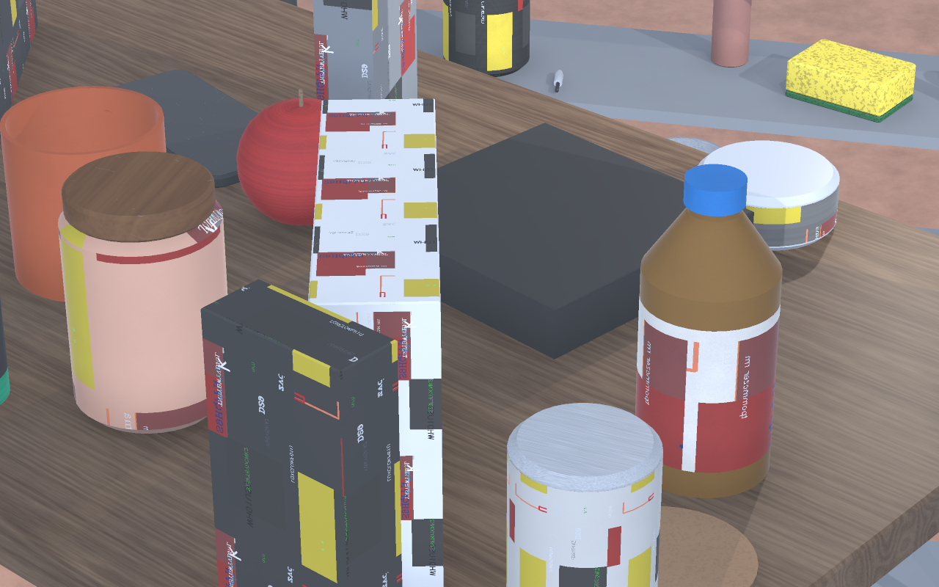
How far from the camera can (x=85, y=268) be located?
4.025 ft

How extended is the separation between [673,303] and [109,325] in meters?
0.29

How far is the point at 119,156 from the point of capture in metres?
1.27

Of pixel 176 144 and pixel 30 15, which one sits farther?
pixel 30 15

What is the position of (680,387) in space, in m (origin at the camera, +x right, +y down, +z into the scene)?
(0.102, 0.046, 1.191)

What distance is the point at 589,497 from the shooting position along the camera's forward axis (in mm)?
1015

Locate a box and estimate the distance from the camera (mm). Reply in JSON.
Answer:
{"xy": [550, 236], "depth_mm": 1393}

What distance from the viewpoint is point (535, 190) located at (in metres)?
1.44

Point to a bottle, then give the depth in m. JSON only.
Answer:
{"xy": [709, 340], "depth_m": 1.175}

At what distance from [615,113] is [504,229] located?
102.9 centimetres

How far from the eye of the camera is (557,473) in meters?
1.02

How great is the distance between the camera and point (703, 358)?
3.870 ft

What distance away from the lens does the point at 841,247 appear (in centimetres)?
144.9

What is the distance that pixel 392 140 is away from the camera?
120.3 centimetres

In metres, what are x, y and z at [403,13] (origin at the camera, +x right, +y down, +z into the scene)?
(-0.042, -0.176, 1.542)

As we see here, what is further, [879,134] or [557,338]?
[879,134]

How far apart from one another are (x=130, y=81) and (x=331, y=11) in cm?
23.0

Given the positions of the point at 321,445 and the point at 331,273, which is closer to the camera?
the point at 321,445

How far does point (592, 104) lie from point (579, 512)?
4.674ft
